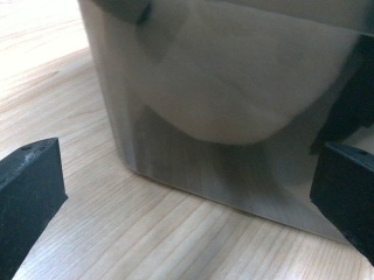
| distance from camera to the point at (271, 257) | 14.6 centimeters. |
| the point at (19, 254) camera range | 6.2 centimeters. |
| lens-to-point at (20, 117) distance | 18.3 centimeters. |
